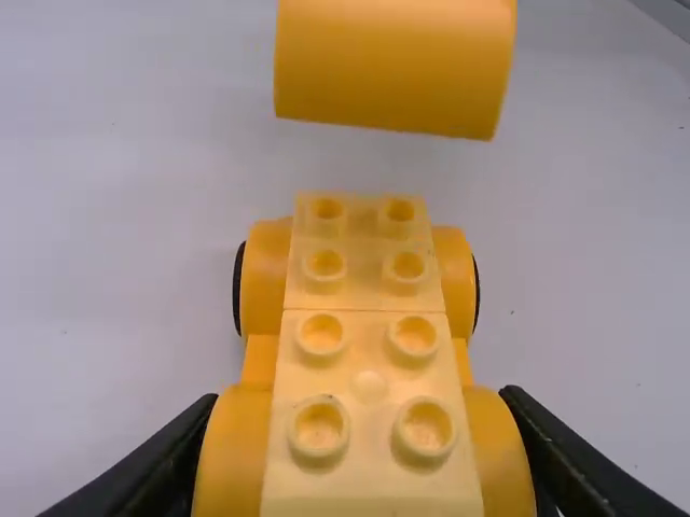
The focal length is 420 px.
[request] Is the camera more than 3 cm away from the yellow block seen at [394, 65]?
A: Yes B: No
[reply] A
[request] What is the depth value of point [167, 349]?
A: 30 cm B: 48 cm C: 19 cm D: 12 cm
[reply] D
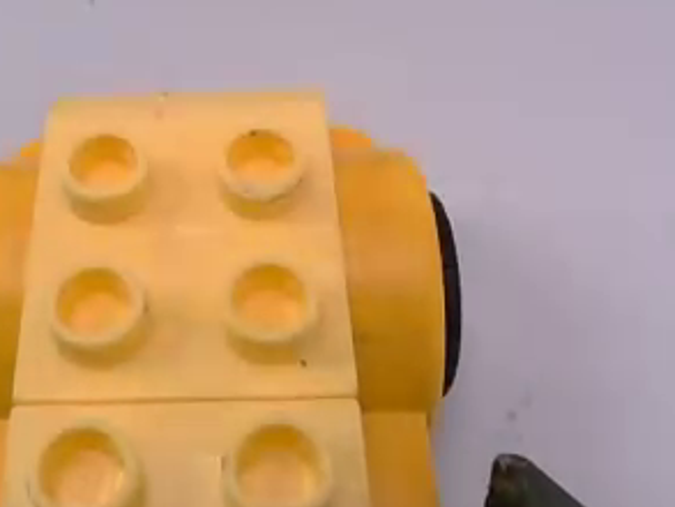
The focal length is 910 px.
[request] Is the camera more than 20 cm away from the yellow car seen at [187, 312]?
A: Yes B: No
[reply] B
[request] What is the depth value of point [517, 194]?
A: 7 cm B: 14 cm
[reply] B
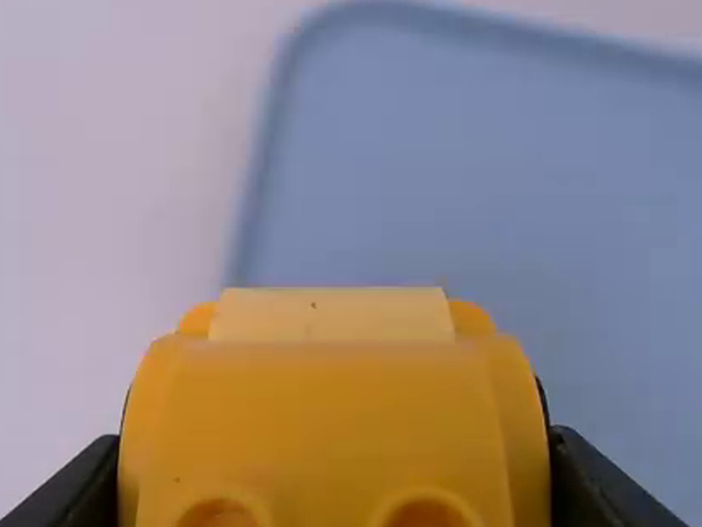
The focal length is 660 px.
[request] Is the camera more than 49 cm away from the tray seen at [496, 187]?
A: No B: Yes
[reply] A
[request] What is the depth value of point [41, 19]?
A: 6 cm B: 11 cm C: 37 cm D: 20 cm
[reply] D
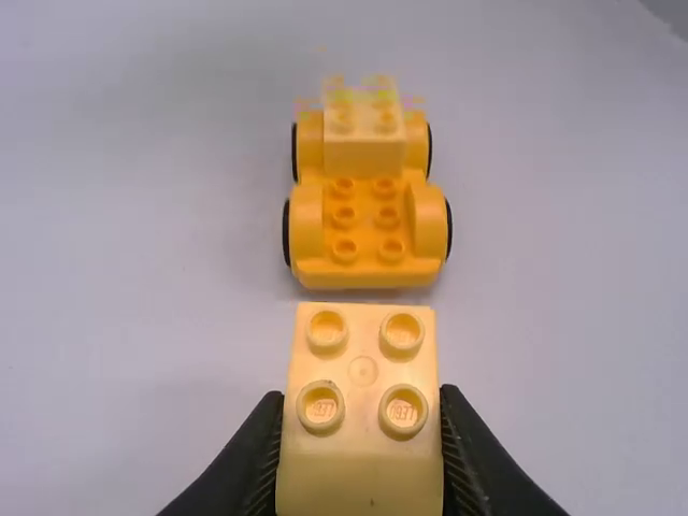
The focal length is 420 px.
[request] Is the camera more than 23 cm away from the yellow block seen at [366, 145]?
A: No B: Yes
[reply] A
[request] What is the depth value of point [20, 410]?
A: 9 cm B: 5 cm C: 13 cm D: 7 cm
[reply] C
